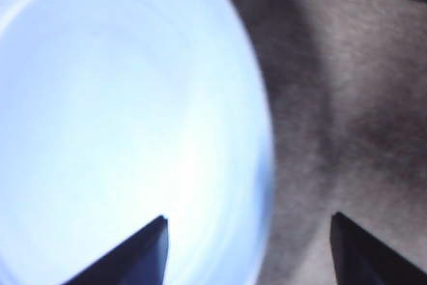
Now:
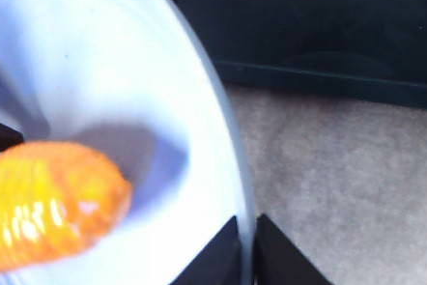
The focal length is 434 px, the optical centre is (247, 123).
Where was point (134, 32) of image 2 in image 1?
out of view
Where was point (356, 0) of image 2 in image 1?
out of view
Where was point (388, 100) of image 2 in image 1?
out of view
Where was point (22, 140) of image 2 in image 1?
out of view
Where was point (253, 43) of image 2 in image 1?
out of view
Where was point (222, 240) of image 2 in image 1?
on the gripper
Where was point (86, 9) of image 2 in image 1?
out of view
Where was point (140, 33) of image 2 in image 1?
out of view
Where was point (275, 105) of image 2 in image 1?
out of view
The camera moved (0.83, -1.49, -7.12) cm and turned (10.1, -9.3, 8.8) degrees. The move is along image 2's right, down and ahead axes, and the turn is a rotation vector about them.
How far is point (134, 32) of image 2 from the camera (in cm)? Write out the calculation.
In image 1: out of view, so can't triangulate
Depth by eye ≈ 14.1 cm
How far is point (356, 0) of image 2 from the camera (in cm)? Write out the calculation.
In image 1: out of view, so can't triangulate
Depth by eye ≈ 21.3 cm
